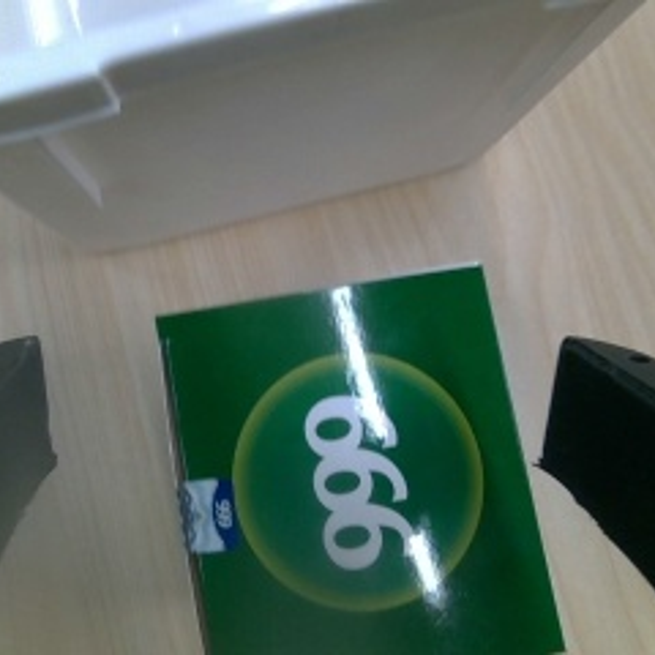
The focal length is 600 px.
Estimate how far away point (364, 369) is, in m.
0.132
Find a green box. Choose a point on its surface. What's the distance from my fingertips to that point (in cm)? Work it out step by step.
Where the fingertips would meet: at (291, 361), depth ≈ 11.2 cm
Green box: at (358, 511), depth ≈ 12.8 cm
Forward = object depth − fingertip depth = 12.8 − 11.2 = 1.6 cm
Right of the fingertips ≈ 1.6 cm
Down from the fingertips ≈ 3.4 cm
Distance = √(forward² + right² + down²) = √(1.6² + 1.6² + 3.4²) = 4.1 cm
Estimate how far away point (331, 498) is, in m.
0.129
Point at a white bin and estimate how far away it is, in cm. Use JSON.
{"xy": [159, 118], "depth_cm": 11.5}
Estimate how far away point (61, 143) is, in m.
0.116
